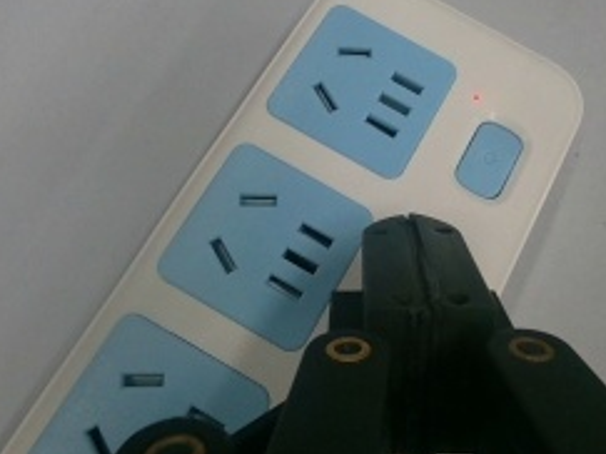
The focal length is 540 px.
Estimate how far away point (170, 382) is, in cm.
10.3
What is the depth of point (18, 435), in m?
0.099
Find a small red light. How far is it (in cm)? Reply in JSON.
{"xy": [477, 98], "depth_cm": 12.4}
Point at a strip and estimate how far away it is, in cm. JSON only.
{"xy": [240, 153], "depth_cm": 11.6}
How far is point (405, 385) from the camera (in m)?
0.078
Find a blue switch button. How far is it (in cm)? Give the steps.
Position in the image: (490, 160)
Opposite edges: (468, 150), (512, 172)
Size in the image = sqrt((512 - 468)^2 + (172 - 150)^2) = 49 px
Real size: about 1.1 cm
Depth = focal length * real size / size in the image = 540 * 1.1 / 49 = 12.1 cm
